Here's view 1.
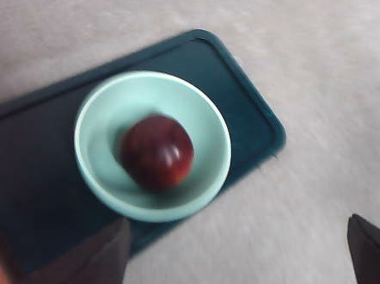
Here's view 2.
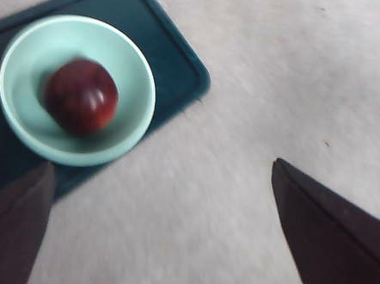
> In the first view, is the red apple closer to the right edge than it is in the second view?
yes
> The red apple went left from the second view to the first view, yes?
no
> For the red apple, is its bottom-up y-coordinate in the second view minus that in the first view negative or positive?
positive
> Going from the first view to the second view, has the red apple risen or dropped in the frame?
risen
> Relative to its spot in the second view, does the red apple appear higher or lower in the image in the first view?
lower
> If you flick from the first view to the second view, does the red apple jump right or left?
left
